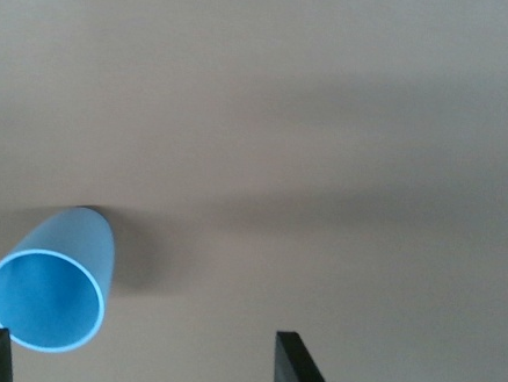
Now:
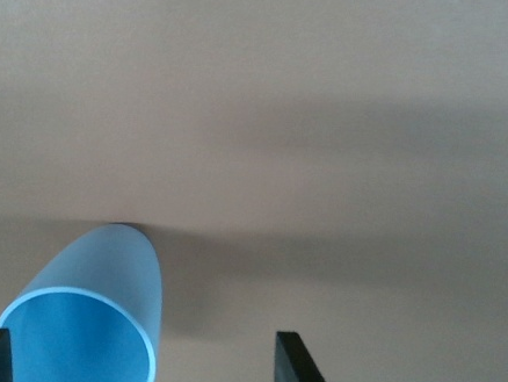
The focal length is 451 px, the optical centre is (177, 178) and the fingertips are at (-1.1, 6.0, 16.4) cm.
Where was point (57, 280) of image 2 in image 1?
[32, 246]
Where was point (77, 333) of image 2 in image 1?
[50, 286]
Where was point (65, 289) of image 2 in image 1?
[39, 251]
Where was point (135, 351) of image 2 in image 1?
[93, 297]
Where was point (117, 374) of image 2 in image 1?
[80, 313]
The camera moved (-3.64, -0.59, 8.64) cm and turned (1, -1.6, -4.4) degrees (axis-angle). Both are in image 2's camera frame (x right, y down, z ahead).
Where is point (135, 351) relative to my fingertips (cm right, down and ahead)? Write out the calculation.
In image 1: (93, 297)
Lens distortion: small
With the camera's turn undone = (93, 297) rotated by (-1, 1.6, 4.4) degrees = (96, 298)
Shift in y = 298 − 351 = -53 px
Pixels from centre = 298 − 178 = 120 px
Depth = (focal length × move down − pixels from centre × move ahead) ÷ shift = (451 × (-0.59) − 120 × 8.64) ÷ (-53) = (-266.09 − 1036.8) ÷ (-53) = -1302.89 ÷ (-53) = 24.6 cm
Right of the camera = (x − centre x) × depth ÷ focal length = (135 − 177) × 24.6 ÷ 451 = -2.3 cm
Down from the camera = (y − centre y) × depth ÷ focal length = (351 − 178) × 24.6 ÷ 451 = 9.4 cm
From the fingertips = (right, down, depth) − fingertips = (-2.3, 9.4, 24.6) − (-1.1, 6.0, 16.4) = (-1.2, 3.4, 8.2) cm
Is that point where the fingertips would close? no
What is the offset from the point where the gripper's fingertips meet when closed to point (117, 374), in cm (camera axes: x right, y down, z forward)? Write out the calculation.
In image 1: (80, 313)
Lens distortion: small
With the camera's turn undone = (80, 313) rotated by (-1, 1.6, 4.4) degrees = (82, 313)
Shift in y = 313 − 374 = -61 px
Pixels from centre = 313 − 178 = 135 px
Depth = (focal length × move down − pixels from centre × move ahead) ÷ shift = (451 × (-0.59) − 135 × 8.64) ÷ (-61) = (-266.09 − 1166.4) ÷ (-61) = -1432.49 ÷ (-61) = 23.5 cm
Right of the camera = (x − centre x) × depth ÷ focal length = (117 − 177) × 23.5 ÷ 451 = -3.1 cm
Down from the camera = (y − centre y) × depth ÷ focal length = (374 − 178) × 23.5 ÷ 451 = 10.2 cm
From the fingertips = (right, down, depth) − fingertips = (-3.1, 10.2, 23.5) − (-1.1, 6.0, 16.4) = (-2.0, 4.2, 7.1) cm
Is that point where the fingertips would close? no
